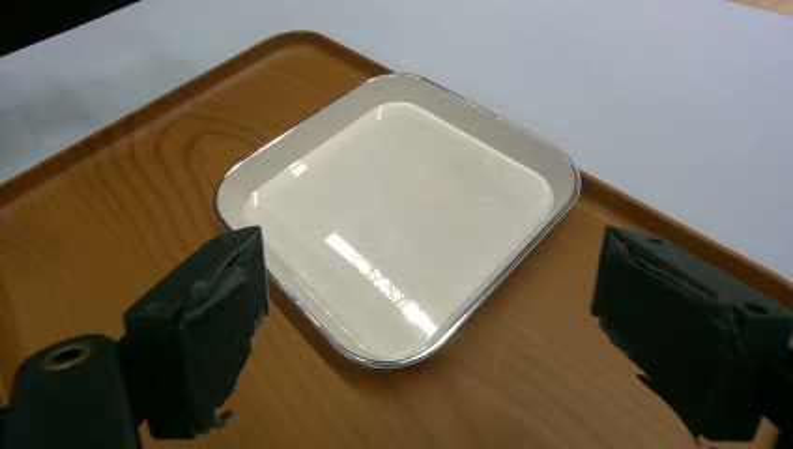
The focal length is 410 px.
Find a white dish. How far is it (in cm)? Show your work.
Pixel: (406, 195)
Edges: (293, 299), (483, 110)
Apparent size = sqrt((483 - 293)^2 + (299 - 110)^2) = 268 px
Actual size ≈ 15.1 cm
Depth = focal length * actual size / apparent size = 410 * 15.1 / 268 = 23.1 cm
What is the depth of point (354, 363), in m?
0.177
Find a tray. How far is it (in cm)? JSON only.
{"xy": [526, 384], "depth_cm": 16.4}
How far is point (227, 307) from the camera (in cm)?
7.4
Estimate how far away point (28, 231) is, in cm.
24.2
